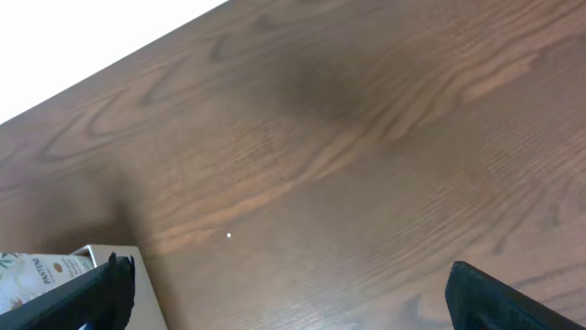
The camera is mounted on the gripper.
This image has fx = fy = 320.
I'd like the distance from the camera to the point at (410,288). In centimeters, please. 37.6
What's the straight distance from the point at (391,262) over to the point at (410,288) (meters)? 0.035
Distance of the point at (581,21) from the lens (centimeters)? 42.8
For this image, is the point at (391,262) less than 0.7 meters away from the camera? Yes.
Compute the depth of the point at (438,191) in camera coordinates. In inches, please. 15.8
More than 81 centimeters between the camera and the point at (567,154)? No.
